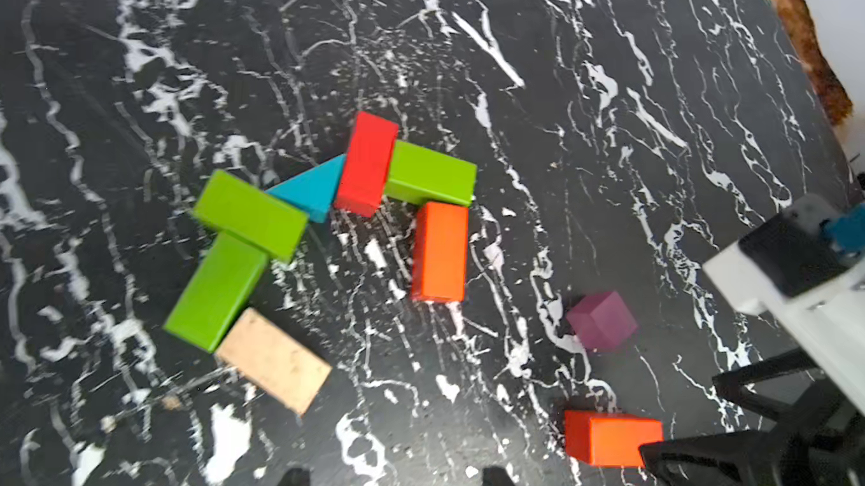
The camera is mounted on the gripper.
The overall length of the green block near column 235, row 207 works out to 6.0 centimetres.
Edge to edge, the green block near column 235, row 207 spans 2.9 centimetres.
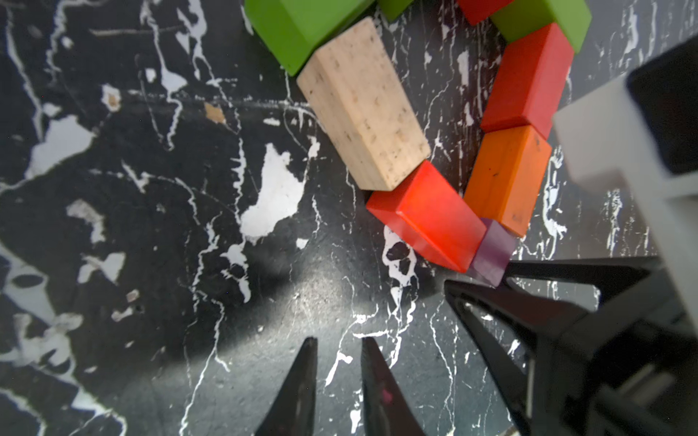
The overall length of the red block near column 536, row 59 works out to 5.9 centimetres.
